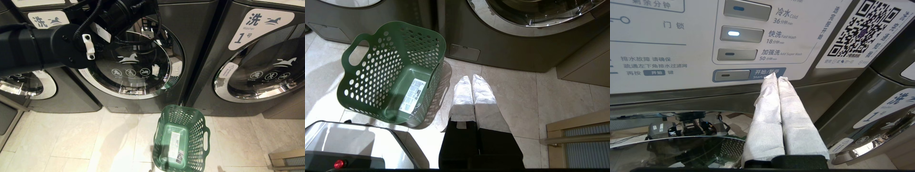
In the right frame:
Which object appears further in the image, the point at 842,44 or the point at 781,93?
the point at 842,44

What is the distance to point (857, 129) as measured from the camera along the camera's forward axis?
402 millimetres

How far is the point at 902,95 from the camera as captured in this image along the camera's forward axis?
304 mm

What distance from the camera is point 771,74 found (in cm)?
13.5

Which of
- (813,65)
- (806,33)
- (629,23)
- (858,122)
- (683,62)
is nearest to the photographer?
(629,23)

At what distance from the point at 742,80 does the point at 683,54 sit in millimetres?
51

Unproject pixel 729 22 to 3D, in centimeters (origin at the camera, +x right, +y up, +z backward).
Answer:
(-1.9, 3.9, -9.0)

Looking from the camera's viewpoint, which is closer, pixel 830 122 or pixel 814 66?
pixel 814 66

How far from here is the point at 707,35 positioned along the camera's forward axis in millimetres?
91

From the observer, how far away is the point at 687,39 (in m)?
0.09

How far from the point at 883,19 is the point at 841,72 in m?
0.07

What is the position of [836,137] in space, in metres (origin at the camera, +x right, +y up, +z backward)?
(0.203, -0.132, -0.413)

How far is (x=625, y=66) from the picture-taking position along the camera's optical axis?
0.281 feet

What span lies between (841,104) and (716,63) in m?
0.31

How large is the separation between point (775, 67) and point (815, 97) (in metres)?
0.12

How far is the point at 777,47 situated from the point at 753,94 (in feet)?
0.18

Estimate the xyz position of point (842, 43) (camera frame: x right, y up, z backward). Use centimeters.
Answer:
(8.4, 4.7, -15.8)

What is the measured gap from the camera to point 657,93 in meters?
0.11

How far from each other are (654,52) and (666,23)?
0.73 inches

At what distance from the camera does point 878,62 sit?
269 millimetres

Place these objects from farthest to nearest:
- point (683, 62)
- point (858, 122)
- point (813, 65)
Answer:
point (858, 122)
point (813, 65)
point (683, 62)

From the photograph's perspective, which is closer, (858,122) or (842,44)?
(842,44)

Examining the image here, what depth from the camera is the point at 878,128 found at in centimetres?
51.3
